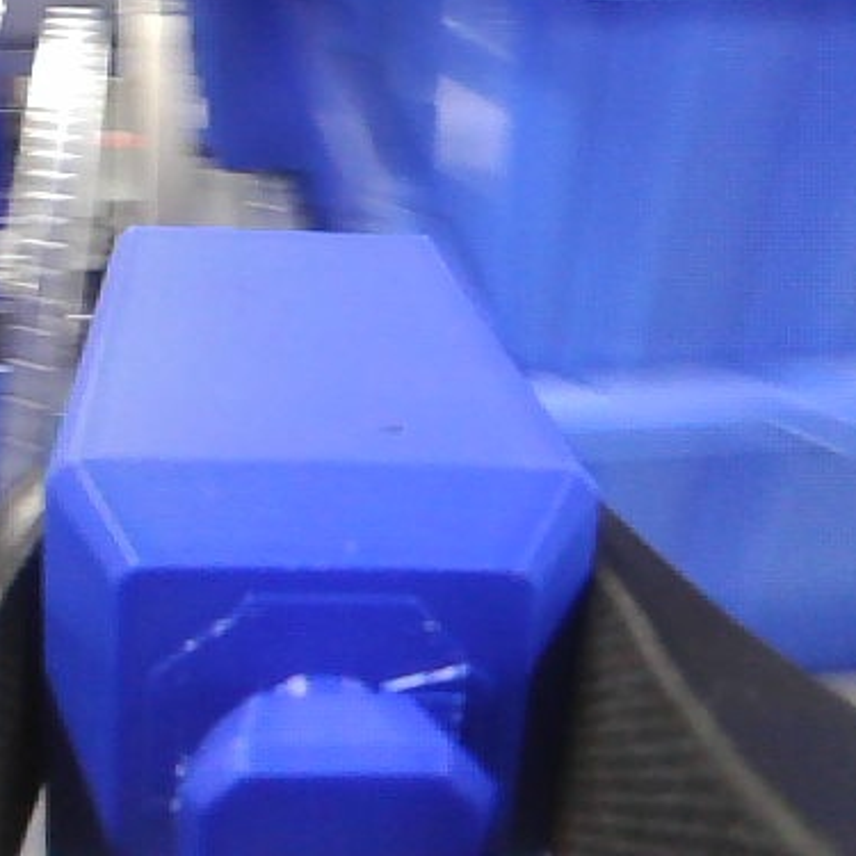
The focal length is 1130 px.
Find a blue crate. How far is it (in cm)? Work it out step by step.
Location: (313, 485)
Edge pixels: (47, 539), (590, 554)
Span in the image = √((590 - 47)² + (554 - 539)²) = 543 px
True span ≈ 4.3 cm
Depth = focal length · true span / span in the image = 1130 · 4.3 / 543 = 8.9 cm
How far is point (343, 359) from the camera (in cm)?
11.0
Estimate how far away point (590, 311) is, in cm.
38.7
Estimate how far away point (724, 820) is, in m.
0.064
